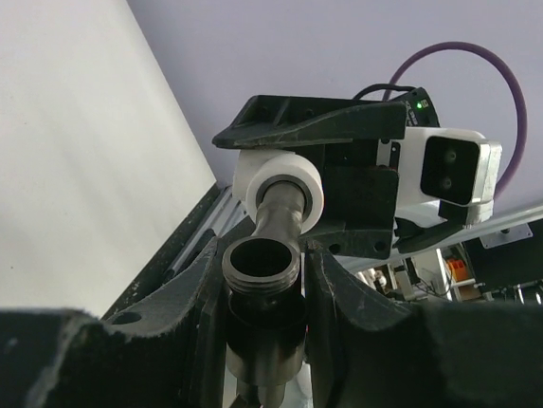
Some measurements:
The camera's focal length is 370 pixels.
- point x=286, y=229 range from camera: 13.9 cm
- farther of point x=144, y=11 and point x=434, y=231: Point x=144, y=11
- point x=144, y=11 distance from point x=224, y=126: 28.4 cm
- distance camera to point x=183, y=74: 80.0 cm
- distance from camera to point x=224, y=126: 83.3 cm
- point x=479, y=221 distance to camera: 23.8 cm
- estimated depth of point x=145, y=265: 51.2 cm
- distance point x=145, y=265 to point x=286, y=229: 42.0 cm
